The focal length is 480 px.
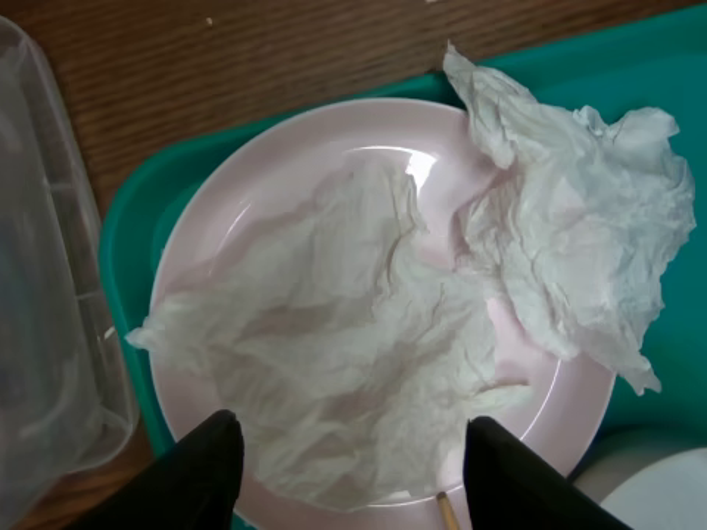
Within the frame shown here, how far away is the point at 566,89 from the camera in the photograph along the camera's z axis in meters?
0.20

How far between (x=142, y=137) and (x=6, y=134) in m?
0.05

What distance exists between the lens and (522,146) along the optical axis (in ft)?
0.58

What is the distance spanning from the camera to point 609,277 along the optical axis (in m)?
0.18

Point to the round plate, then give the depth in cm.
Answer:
(252, 193), 18.7 cm

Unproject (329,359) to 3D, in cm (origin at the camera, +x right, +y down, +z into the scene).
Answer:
(-1.0, 4.1, 20.5)

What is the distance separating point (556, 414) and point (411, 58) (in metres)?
0.16

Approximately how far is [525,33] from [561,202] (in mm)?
79

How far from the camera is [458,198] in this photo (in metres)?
0.20

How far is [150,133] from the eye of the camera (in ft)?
0.67

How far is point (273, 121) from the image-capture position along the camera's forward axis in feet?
0.61

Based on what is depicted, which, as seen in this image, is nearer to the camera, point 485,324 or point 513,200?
point 513,200

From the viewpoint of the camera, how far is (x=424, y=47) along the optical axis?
0.20 meters

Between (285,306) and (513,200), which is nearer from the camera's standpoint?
(513,200)

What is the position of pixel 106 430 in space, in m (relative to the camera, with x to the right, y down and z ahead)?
(-0.107, 0.072, 0.207)

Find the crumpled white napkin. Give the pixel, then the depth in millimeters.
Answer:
[368, 346], 206 millimeters

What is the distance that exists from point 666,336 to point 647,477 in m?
0.06

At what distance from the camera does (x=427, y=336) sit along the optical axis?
8.10 inches
